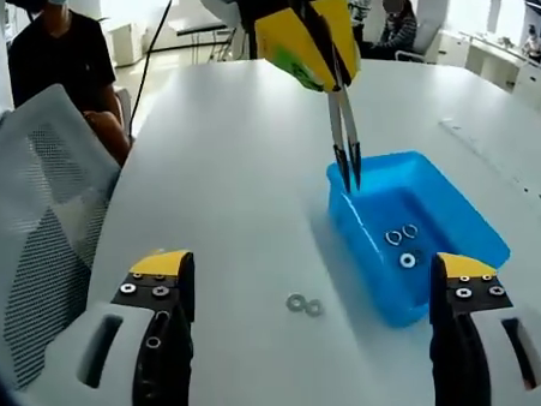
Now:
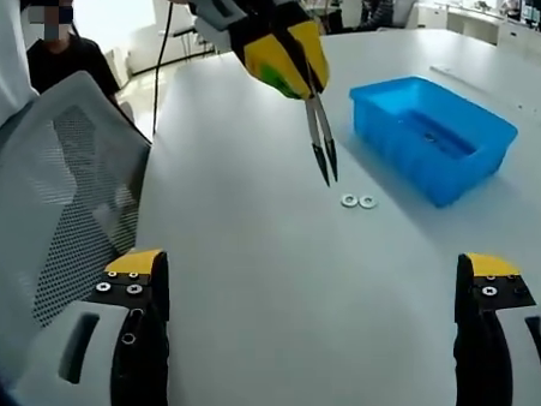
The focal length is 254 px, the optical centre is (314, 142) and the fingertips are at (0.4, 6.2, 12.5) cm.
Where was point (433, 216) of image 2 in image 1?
[384, 337]
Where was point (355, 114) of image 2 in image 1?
[331, 194]
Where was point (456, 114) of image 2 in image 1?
[448, 209]
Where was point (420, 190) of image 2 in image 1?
[376, 305]
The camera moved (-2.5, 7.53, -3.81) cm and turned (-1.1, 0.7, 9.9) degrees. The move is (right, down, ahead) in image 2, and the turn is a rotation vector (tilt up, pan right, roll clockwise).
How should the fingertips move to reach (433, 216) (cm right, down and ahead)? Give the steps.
Match in image 1: (384, 337)
Lens distortion: too large to triangulate
Estimated depth ≈ 19.2 cm
Right of the camera ≈ 10.1 cm
Down from the camera ≈ 6.3 cm
From the fingertips = (right, down, depth) - fingertips = (10.1, 6.3, 19.2) - (0.4, 6.2, 12.5) = (9.7, 0.1, 6.7) cm
Between the fingers? no
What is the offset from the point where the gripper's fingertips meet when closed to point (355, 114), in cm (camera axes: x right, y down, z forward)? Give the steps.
Match in image 1: (331, 194)
Lens distortion: small
With the camera's turn undone = (331, 194) rotated by (1.1, -0.7, -9.9) degrees = (336, 186)
Disparity in y = 186 - 114 = 72 px
Pixels from centre = 186 - 142 = 44 px
Depth = (focal length · move down - pixels from centre · move ahead) / disparity = (254 · 7.53 - 44 · (-3.81)) / 72 = (1912.62 - (-167.64)) / 72 = 2080.26 / 72 = 28.9 cm
Right of the camera = (x - centre x) · depth / focal length = (355 - 314) · 28.9 / 254 = 4.7 cm
Down from the camera = (y - centre y) · depth / focal length = (114 - 142) · 28.9 / 254 = -3.2 cm
From the fingertips = (right, down, depth) - fingertips = (4.7, -3.2, 28.9) - (0.4, 6.2, 12.5) = (4.3, -9.4, 16.4) cm
Between the fingers? no
